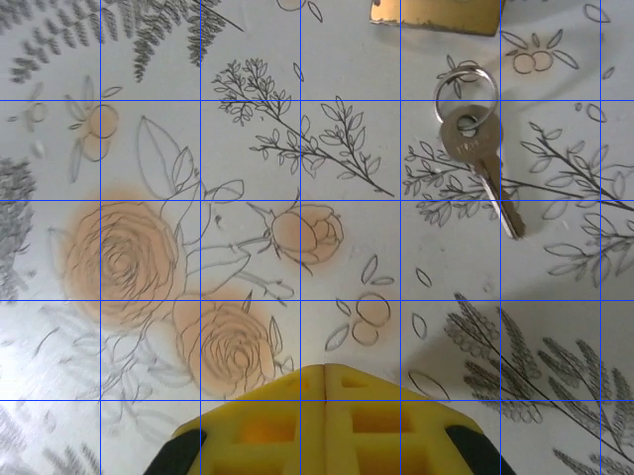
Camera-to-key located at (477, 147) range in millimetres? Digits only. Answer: 94
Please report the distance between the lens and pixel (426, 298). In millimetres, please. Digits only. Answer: 96
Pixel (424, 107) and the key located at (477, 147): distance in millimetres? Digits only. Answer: 17
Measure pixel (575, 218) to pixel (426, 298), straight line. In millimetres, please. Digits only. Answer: 39
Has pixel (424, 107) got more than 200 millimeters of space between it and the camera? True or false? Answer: false
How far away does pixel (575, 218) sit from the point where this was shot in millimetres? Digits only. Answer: 90
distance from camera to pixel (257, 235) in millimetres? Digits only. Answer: 106
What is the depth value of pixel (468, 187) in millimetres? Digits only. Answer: 95
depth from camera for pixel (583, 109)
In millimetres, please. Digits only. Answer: 90
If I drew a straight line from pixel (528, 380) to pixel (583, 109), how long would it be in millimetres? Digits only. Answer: 66
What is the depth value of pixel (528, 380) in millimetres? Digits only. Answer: 91
